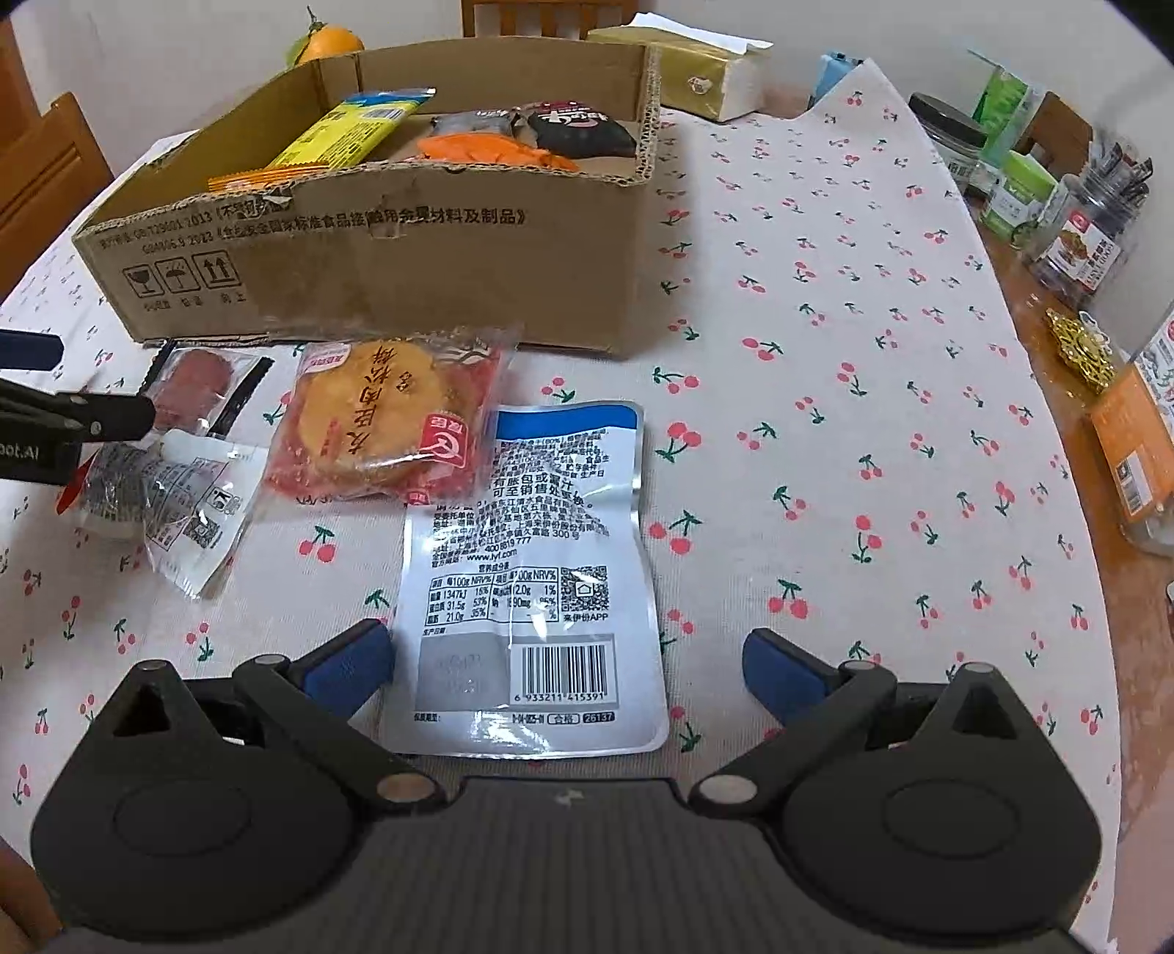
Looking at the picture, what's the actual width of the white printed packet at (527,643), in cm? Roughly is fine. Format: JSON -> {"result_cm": 7}
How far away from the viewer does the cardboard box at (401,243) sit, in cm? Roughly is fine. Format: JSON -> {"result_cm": 16}
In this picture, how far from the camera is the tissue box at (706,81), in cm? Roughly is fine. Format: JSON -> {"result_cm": 31}
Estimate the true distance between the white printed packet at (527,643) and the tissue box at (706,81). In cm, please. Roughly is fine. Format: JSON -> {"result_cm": 41}
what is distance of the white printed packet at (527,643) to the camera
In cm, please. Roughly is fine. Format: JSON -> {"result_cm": 14}
